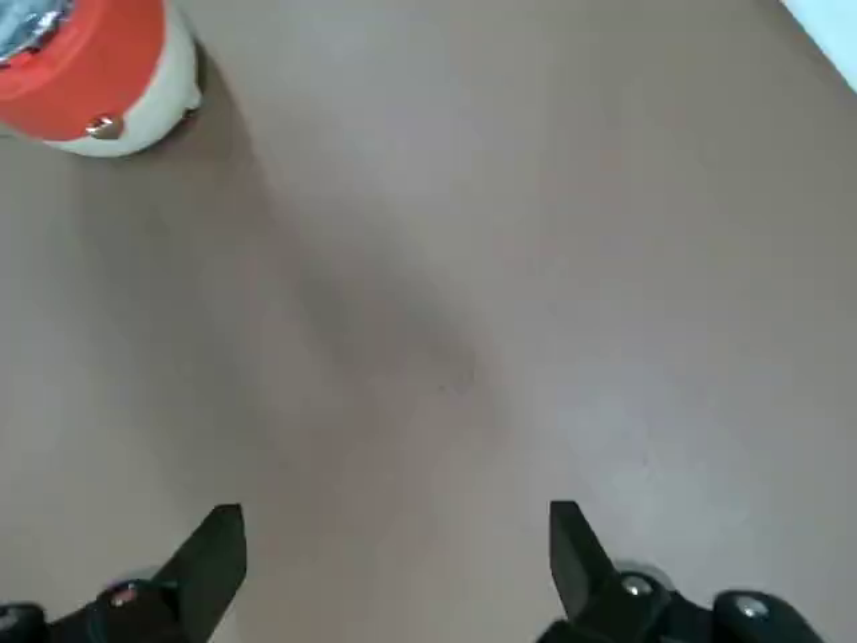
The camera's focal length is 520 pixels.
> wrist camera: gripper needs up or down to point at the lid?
up
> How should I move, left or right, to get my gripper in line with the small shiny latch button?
left
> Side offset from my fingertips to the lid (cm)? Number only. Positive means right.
-26.2
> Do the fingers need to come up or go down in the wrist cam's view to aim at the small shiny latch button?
up
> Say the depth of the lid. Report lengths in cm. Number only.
34.7
